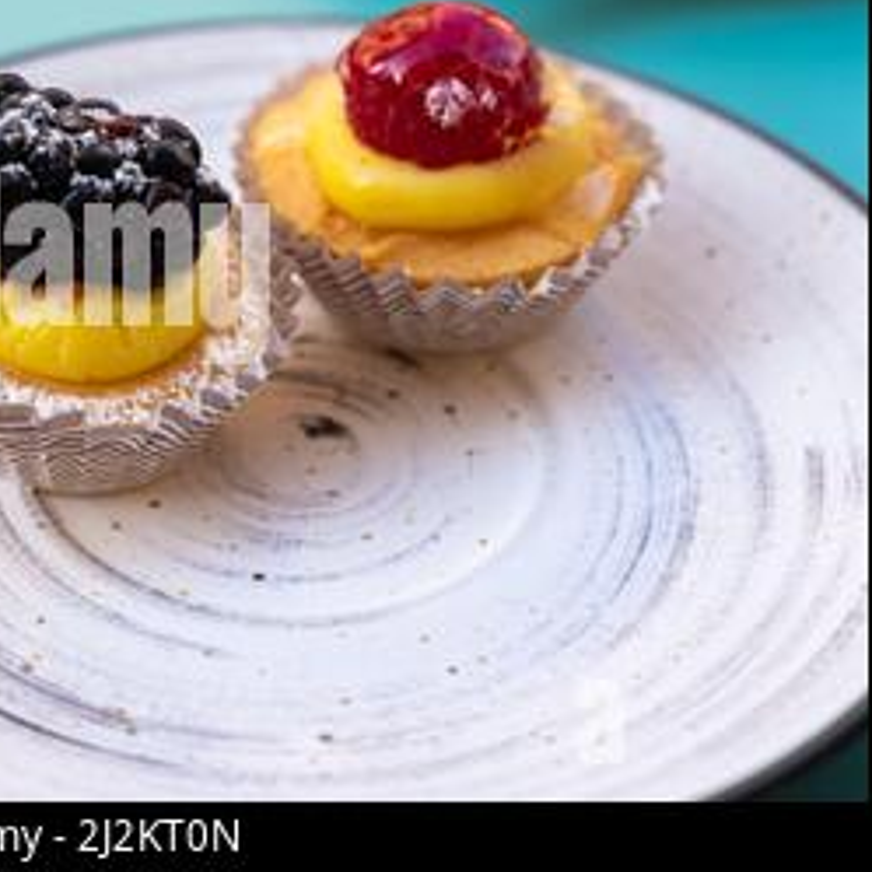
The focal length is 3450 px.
**What's the distance from my viewpoint to the white paper liner seen at (96, 418)?
A: 77.1 cm
B: 36.8 cm
C: 17.6 cm**
B

**Quick check: width of the red cherry?
A: 1.1 cm
B: 2.3 cm
C: 0.6 cm**
B

**Distance of the white paper liner seen at (96, 418) relative to the blackberry seen at (71, 176)?
A: 1.3 cm
B: 2.7 cm
C: 5.3 cm**
B

**Estimate how far from the lens the blackberry is.
A: 36.1 cm
B: 75.4 cm
C: 25.0 cm
D: 52.2 cm**
A

**Estimate the distance from the camera to the red cherry.
A: 38.5 cm
B: 66.4 cm**
A

